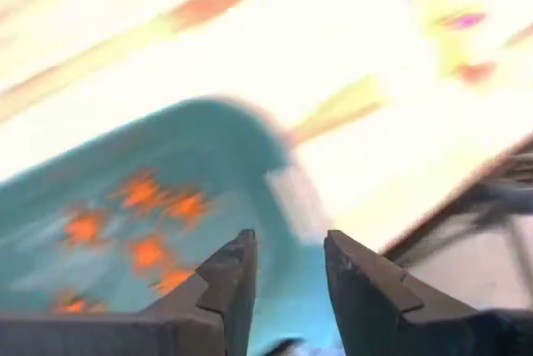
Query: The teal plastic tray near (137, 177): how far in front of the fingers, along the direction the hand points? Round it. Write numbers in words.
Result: nine centimetres
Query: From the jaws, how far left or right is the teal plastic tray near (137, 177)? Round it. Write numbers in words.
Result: left by nine centimetres
